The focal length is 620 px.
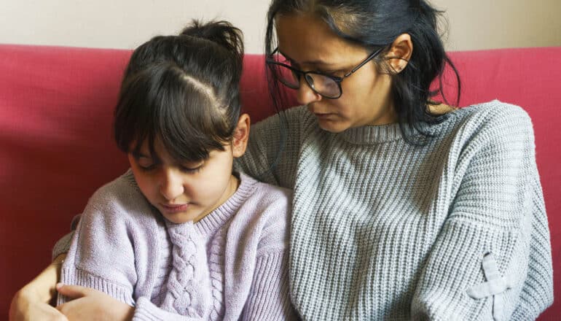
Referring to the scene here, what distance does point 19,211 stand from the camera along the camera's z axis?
1.43 metres

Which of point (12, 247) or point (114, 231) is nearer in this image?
point (114, 231)

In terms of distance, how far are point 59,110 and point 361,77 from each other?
73 centimetres

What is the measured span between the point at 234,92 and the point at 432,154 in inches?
15.2

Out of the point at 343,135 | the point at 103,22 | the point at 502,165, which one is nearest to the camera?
the point at 502,165

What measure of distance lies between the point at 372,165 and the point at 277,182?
248 millimetres

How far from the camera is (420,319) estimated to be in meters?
1.05

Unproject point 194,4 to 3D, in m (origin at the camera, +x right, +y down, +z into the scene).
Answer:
(-0.23, -0.41, 1.63)

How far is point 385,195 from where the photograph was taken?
3.86ft

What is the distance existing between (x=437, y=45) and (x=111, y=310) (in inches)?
30.5

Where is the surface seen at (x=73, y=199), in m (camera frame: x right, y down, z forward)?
(-0.48, 0.09, 1.44)

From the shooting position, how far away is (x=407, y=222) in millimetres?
1107

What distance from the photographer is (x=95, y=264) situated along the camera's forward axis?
3.83 feet

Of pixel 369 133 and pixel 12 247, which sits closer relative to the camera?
pixel 369 133

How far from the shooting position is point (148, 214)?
1.20 m

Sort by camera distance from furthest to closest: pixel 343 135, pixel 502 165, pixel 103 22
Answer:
pixel 103 22 → pixel 343 135 → pixel 502 165

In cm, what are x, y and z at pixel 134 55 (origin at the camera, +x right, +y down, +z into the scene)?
(-27, -19, 116)

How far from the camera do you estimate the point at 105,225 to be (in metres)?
1.20

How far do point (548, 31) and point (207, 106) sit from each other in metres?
1.08

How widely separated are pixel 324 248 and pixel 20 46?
2.86 feet

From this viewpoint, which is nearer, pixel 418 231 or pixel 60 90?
pixel 418 231

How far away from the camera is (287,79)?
1.42 m

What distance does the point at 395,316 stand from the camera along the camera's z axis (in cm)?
111
